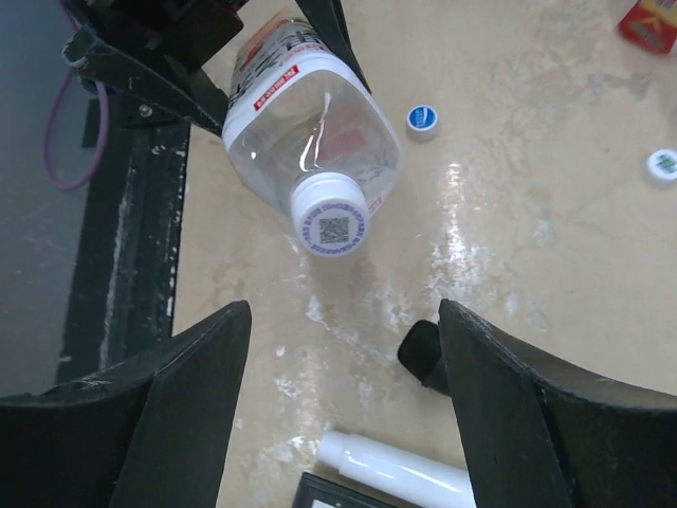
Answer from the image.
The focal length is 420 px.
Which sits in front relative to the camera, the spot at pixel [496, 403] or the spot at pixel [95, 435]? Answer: The spot at pixel [95, 435], it seems.
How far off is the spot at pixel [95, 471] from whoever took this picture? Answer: The spot at pixel [95, 471] sits about 61 millimetres away.
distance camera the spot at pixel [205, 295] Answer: Around 398 millimetres.
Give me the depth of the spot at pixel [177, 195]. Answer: Around 434 millimetres.
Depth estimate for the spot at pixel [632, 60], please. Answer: Roughly 395 millimetres.
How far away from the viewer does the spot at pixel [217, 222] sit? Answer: Roughly 419 millimetres.
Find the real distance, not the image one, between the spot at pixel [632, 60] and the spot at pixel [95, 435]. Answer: It's about 505 millimetres.
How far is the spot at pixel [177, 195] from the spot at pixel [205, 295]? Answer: They're about 116 millimetres apart.
